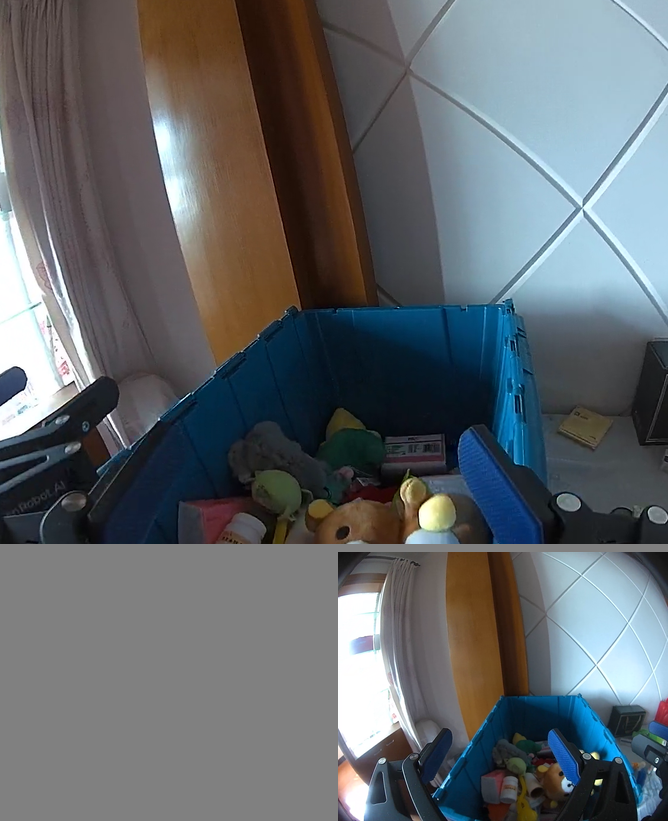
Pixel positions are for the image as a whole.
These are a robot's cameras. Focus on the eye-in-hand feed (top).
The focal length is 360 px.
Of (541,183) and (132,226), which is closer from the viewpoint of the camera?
(541,183)

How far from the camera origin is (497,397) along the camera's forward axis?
0.46 m

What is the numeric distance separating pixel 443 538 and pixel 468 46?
29.55 inches

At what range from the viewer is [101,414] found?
138mm

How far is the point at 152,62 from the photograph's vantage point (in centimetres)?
68.8

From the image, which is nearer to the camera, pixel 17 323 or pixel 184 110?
pixel 184 110

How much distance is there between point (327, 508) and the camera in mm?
322

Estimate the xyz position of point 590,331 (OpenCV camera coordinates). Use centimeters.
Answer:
(52.8, 9.9, 60.1)

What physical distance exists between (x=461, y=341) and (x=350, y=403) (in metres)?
0.26

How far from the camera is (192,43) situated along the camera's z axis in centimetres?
63.0

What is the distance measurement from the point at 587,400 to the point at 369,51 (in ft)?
2.86

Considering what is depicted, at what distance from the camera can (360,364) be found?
26.30 inches

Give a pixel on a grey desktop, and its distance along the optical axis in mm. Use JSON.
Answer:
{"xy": [614, 457], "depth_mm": 474}

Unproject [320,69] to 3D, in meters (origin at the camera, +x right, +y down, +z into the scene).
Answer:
(-0.019, -0.376, 0.598)

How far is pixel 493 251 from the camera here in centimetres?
66.4

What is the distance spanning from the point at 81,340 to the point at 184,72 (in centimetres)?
82.8

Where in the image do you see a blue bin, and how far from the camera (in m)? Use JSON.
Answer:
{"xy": [378, 351], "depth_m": 0.648}

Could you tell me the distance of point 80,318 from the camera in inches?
35.98

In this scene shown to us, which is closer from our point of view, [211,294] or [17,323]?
[211,294]
